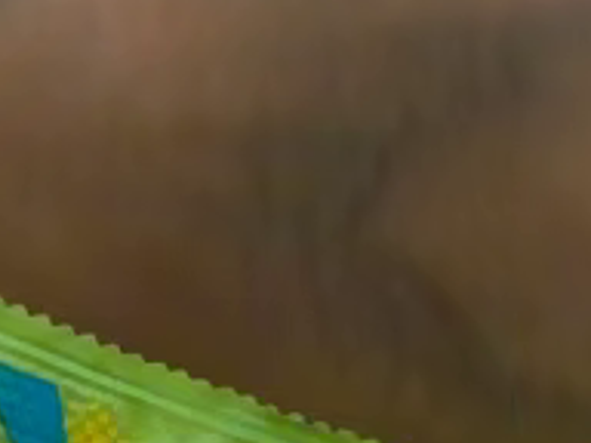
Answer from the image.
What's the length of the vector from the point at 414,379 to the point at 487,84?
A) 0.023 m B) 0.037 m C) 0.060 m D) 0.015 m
B
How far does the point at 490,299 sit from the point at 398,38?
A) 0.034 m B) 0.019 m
A
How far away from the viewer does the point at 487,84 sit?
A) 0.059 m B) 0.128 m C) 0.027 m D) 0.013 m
B
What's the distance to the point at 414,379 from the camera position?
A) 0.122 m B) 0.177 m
A
